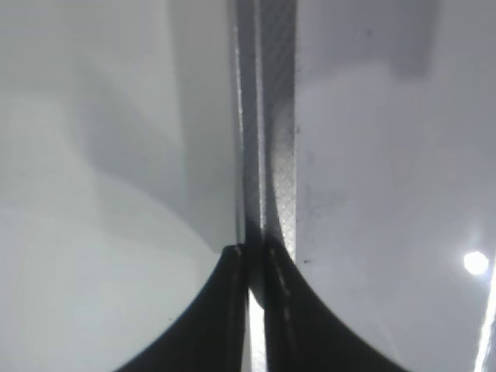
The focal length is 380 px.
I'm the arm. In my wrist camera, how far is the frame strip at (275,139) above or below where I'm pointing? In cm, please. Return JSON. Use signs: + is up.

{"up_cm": 4.4}

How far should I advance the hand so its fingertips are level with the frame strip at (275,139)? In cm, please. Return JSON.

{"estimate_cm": 1.3}

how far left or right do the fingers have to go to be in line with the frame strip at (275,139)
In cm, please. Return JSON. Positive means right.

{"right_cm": 0.6}

